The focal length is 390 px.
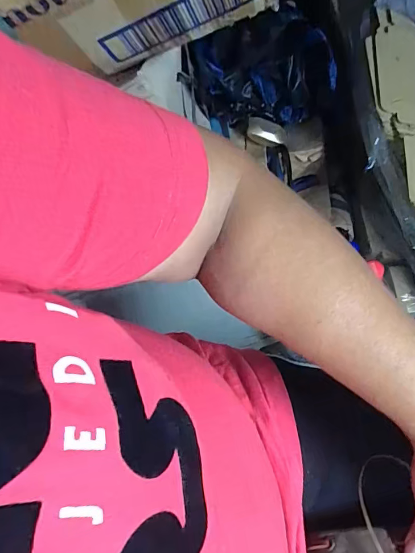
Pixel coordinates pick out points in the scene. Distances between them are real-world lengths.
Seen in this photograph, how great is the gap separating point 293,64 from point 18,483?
19.85 inches

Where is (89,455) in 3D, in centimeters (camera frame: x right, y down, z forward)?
(-3.5, 6.0, 13.7)

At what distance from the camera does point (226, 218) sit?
22.0 cm

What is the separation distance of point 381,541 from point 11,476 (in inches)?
10.13

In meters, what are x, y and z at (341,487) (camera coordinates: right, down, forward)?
(0.109, 0.170, 0.277)

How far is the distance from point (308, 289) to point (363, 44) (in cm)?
41.3

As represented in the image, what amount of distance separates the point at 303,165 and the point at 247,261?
1.198 ft

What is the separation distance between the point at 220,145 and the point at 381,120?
0.279 meters

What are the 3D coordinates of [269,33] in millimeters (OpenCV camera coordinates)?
(81, -266, 453)

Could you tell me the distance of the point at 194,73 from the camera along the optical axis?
1.709ft

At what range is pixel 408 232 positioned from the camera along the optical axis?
0.381 m

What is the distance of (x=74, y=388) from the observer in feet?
0.481

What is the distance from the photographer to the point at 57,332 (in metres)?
0.154

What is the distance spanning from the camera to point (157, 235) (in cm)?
19.4

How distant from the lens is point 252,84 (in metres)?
0.519

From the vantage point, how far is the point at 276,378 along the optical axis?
1.104 feet

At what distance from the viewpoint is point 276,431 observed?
0.293m

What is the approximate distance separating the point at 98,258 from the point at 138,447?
81 mm
